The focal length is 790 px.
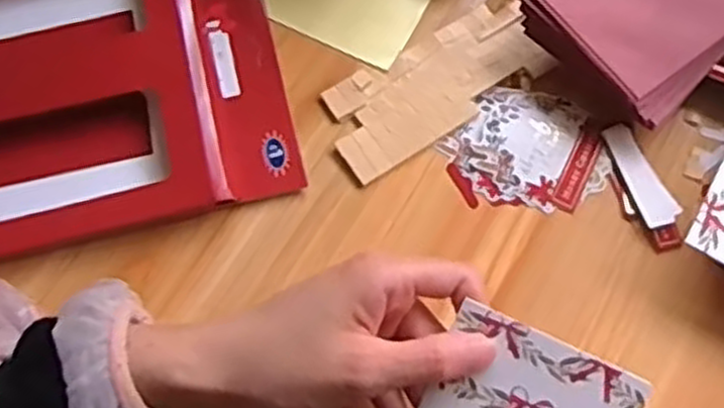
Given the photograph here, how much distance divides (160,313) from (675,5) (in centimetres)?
32.7

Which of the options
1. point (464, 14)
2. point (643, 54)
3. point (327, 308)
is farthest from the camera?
point (464, 14)

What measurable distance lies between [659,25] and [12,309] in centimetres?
36.1

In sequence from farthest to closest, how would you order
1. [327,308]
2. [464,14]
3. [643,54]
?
[464,14], [643,54], [327,308]

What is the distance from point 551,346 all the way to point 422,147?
14.4cm

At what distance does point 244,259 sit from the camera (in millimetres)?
428

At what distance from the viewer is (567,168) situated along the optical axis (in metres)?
0.44

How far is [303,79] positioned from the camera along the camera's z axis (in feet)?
1.53

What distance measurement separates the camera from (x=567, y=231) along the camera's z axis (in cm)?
43.1

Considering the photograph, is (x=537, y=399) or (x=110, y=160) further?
(x=110, y=160)

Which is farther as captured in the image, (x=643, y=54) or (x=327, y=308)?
(x=643, y=54)

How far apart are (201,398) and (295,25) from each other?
8.82 inches

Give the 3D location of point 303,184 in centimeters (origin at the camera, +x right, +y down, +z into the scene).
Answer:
(-3.3, -1.2, 44.0)

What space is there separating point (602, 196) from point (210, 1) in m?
0.26

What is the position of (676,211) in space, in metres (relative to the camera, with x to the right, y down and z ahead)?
(0.168, 0.003, 0.427)

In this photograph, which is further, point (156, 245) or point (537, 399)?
point (156, 245)

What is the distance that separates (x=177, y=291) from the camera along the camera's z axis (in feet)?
1.38

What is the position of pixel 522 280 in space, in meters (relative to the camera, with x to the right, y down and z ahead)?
(0.084, 0.039, 0.421)

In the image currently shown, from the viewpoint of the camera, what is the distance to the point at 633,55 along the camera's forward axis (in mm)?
424

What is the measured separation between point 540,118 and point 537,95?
1.6cm

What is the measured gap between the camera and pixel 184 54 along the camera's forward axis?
1.510 ft

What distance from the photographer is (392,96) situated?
46.1cm

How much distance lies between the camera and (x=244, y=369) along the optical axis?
34.2cm
